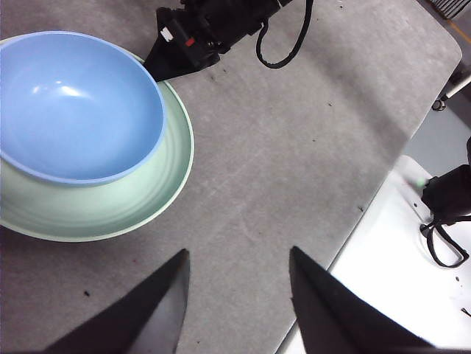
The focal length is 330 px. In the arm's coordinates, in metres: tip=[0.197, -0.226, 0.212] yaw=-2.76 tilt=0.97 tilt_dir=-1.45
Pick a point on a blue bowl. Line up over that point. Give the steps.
Blue bowl: pixel (82, 110)
Going straight down, the gripper lands at: (161, 331)
Gap right in the picture ≈ -0.099 m
Gap up in the picture ≈ 0.173 m
Picture right, in the arm's axes = (cos(yaw), sin(yaw)) = (cos(-2.76), sin(-2.76)) = (-0.928, -0.372)
Picture up, in the arm's axes = (-sin(yaw), cos(yaw)) = (0.372, -0.928)
Move = gap right × picture right + gap up × picture up = -0.099 × (-0.928, -0.372) + 0.173 × (0.372, -0.928) = (0.156, -0.124) m
Target = tip + move = (0.197, -0.226) + (0.156, -0.124) = (0.353, -0.350) m
Length of the move = √(0.156² + (-0.124)²) = 0.199 m
Lined up to begin with (within 0.02 m)? 0.199 ≥ 0.02, so no
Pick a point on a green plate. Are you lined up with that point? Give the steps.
Green plate: pixel (40, 209)
Going straight down, the gripper lands at: (161, 331)
Gap right in the picture ≈ -0.107 m
Gap up in the picture ≈ 0.076 m
Picture right, in the arm's axes = (cos(yaw), sin(yaw)) = (cos(-2.76), sin(-2.76)) = (-0.928, -0.372)
Picture up, in the arm's axes = (-sin(yaw), cos(yaw)) = (0.372, -0.928)
Move = gap right × picture right + gap up × picture up = -0.107 × (-0.928, -0.372) + 0.076 × (0.372, -0.928) = (0.128, -0.031) m
Target = tip + move = (0.197, -0.226) + (0.128, -0.031) = (0.325, -0.257) m
Length of the move = √(0.128² + (-0.031)²) = 0.132 m
Lined up (within 0.02 m)? 0.132 ≥ 0.02, so no
